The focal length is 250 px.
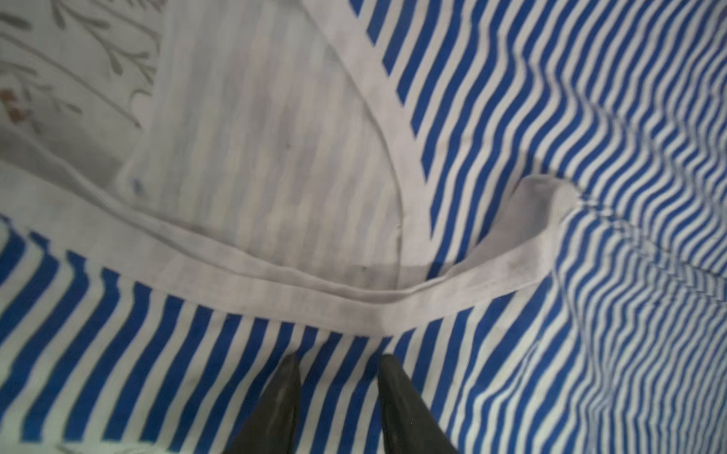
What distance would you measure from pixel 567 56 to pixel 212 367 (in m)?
0.187

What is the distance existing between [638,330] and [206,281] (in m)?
0.209

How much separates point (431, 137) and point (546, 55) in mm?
64

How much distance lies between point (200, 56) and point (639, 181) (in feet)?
0.649

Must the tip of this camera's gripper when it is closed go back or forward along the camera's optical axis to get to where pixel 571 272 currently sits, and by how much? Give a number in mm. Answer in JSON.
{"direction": "forward", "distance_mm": 26}

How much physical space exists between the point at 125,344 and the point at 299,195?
0.247ft

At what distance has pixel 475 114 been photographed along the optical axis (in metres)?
0.103

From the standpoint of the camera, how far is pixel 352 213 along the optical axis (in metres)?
0.097

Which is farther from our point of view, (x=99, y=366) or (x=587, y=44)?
(x=587, y=44)

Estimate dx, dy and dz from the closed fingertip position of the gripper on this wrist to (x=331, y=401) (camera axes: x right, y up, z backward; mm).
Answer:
(-4, -15, -8)

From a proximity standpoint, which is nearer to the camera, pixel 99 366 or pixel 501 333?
pixel 99 366

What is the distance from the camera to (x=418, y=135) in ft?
0.325

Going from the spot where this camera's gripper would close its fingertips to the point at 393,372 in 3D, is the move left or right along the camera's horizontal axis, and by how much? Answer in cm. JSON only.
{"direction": "right", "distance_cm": 1.7}

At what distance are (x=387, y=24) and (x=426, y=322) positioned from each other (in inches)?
4.37

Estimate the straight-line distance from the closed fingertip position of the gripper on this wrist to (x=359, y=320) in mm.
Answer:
18

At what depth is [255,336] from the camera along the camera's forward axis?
0.308 feet

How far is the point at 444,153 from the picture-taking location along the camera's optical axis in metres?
0.102

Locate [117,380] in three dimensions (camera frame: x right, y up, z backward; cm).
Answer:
(-7.7, -5.0, -8.7)

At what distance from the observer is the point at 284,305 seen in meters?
0.094

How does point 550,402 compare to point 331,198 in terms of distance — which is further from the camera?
point 550,402

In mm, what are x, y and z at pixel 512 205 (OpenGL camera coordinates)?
(74, 8, -110)

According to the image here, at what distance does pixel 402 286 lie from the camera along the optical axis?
0.340 ft

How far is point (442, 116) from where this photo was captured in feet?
0.330

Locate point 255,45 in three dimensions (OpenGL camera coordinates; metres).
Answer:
(-0.030, 0.058, -0.088)

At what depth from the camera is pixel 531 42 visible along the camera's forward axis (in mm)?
107
